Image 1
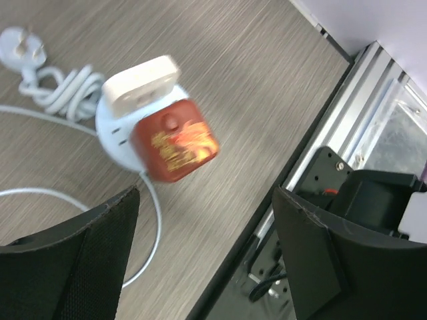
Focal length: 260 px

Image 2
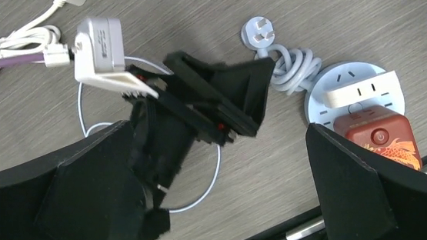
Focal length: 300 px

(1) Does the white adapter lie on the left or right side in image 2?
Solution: right
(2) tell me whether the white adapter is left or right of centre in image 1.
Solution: left
